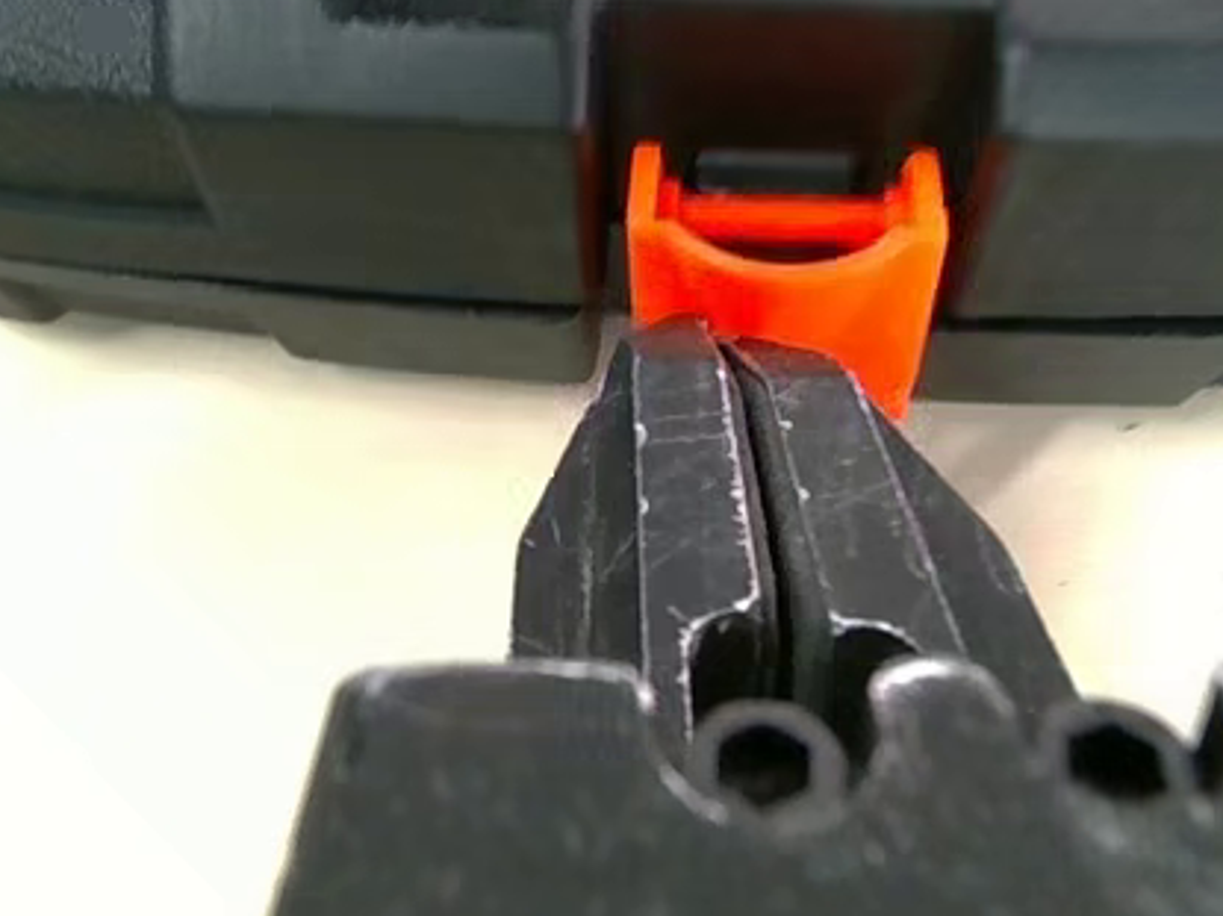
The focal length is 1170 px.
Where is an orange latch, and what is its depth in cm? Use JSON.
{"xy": [835, 278], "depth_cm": 9.2}
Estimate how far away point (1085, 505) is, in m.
0.138
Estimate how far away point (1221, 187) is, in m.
0.099
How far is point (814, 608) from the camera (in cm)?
6.3
